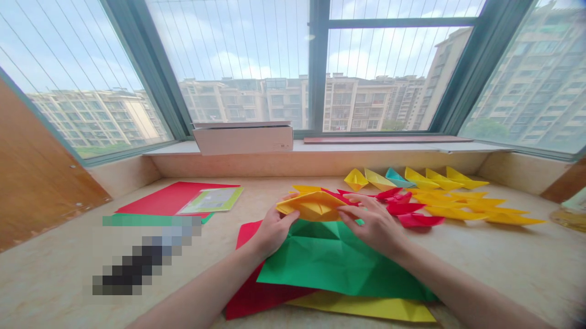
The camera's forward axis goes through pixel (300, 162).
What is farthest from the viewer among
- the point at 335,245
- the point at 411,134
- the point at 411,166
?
the point at 411,134

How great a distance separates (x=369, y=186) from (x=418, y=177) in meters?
0.195

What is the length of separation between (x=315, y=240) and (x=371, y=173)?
42.8cm

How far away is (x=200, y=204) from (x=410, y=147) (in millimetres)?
908

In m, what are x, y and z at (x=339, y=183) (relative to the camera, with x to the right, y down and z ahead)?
(0.164, 0.118, 0.603)

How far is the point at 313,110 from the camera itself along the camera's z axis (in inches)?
30.61

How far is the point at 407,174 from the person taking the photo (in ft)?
2.016

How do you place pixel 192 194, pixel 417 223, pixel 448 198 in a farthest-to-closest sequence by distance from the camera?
1. pixel 192 194
2. pixel 448 198
3. pixel 417 223

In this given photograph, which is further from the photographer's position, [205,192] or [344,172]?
[344,172]

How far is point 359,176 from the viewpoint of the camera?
23.80 inches

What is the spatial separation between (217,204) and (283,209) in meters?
0.304

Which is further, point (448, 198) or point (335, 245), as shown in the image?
point (448, 198)

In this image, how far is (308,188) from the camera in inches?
19.49

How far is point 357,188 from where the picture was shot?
1.763 ft

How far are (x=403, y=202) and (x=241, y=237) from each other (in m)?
0.478

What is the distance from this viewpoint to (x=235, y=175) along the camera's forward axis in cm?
67.4

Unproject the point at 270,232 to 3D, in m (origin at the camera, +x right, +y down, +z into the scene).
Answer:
(-0.052, 0.161, 0.249)

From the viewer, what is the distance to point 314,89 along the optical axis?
72.0cm

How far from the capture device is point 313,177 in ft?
2.201

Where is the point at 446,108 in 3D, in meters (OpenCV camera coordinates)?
(0.818, -0.394, 0.808)

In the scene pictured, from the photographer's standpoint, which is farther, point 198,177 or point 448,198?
point 198,177

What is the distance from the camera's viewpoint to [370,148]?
0.677 metres

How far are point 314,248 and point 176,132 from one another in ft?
3.247
